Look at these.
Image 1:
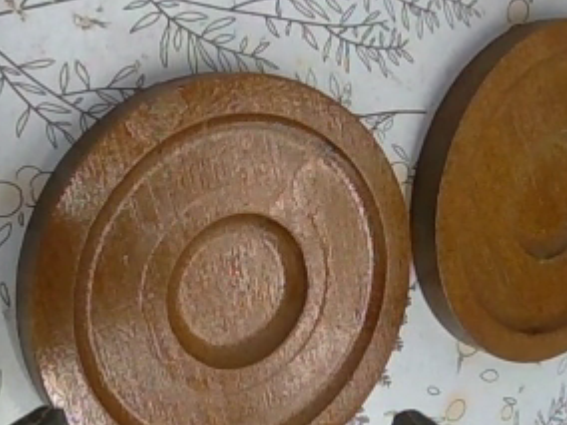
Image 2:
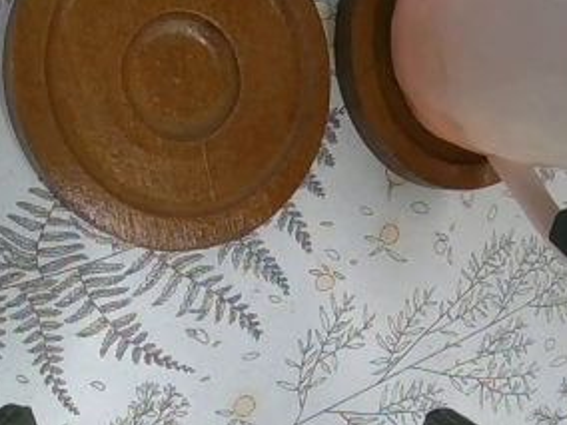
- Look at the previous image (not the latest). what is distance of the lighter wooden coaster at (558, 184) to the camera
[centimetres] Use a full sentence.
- From the lens, the lighter wooden coaster at (558, 184) is about 26.0 centimetres away.
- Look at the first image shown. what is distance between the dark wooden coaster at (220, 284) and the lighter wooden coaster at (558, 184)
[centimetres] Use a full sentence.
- The dark wooden coaster at (220, 284) and the lighter wooden coaster at (558, 184) sit about 12.6 centimetres from each other.
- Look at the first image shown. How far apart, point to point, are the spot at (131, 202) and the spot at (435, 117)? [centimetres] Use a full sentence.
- Measured point to point, the spot at (131, 202) and the spot at (435, 117) are 9.9 centimetres apart.
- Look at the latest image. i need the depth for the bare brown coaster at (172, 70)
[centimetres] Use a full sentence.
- Seen from the camera, the bare brown coaster at (172, 70) lies at a depth of 25.6 centimetres.
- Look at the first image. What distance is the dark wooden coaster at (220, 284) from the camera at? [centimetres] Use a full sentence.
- The dark wooden coaster at (220, 284) lies at roughly 19.7 centimetres from the camera.
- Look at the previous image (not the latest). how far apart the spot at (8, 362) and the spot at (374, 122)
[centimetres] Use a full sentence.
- distance from the spot at (8, 362) to the spot at (374, 122) is roughly 11.6 centimetres
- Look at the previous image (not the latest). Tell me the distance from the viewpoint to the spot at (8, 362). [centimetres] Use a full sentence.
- As far as I can tell, the spot at (8, 362) is 17.6 centimetres from the camera.
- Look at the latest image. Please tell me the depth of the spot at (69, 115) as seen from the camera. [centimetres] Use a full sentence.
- The spot at (69, 115) sits 23.7 centimetres from the camera.
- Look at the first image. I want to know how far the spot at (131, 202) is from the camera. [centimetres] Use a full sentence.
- The distance between the camera and the spot at (131, 202) comes out to 17.6 centimetres.
